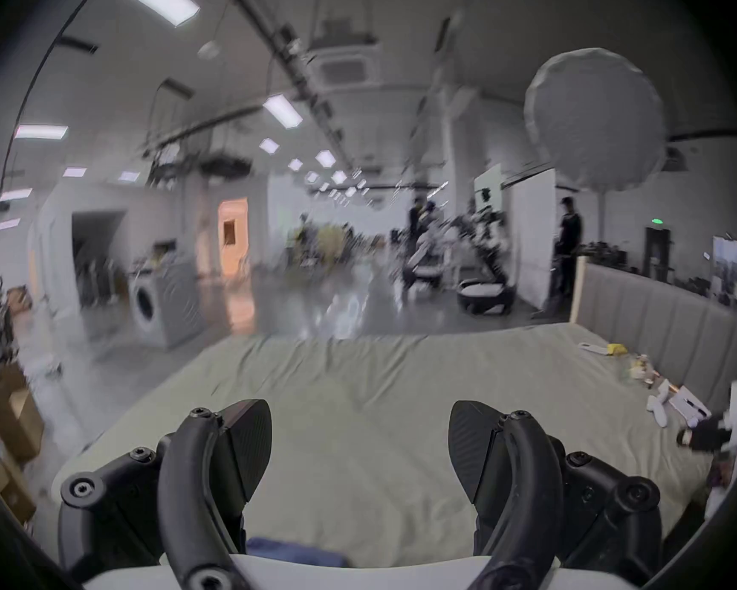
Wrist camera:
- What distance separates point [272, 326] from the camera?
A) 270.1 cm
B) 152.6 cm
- A
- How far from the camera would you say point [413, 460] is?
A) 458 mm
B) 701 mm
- A
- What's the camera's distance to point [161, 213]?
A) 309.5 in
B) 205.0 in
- B
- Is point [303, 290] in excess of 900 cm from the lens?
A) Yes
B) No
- B
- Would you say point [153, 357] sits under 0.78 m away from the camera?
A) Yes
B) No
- B
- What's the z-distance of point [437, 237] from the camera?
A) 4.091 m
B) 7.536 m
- A
